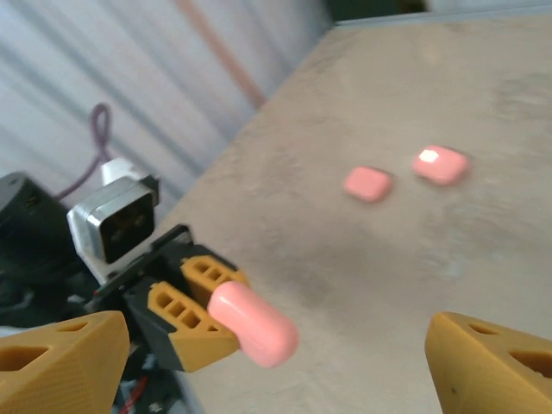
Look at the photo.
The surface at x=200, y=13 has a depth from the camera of 697 millimeters.
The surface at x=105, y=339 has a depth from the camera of 84 millimeters.
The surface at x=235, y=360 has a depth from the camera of 429 millimeters.
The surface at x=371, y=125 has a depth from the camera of 538 millimeters.
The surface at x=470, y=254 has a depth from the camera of 346 millimeters.
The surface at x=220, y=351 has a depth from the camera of 203 millimeters.
